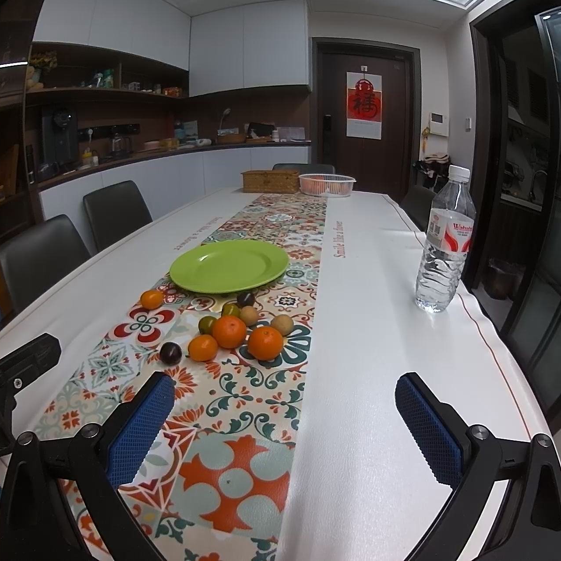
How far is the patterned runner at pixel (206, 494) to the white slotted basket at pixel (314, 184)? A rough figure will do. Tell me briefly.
Just about 45 inches.
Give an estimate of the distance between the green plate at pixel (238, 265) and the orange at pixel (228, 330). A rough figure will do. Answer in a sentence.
I get 9 inches.
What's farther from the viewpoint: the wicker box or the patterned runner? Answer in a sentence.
The farther one is the wicker box.
